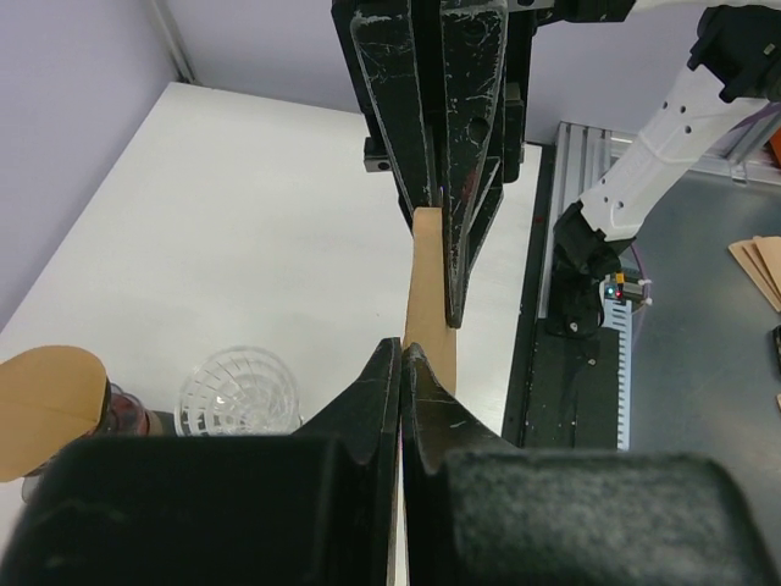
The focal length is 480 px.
the brown paper coffee filter at x=53, y=385 lateral offset	29.0 centimetres left
the brown paper coffee filter at x=53, y=385 observed depth	39.5 centimetres
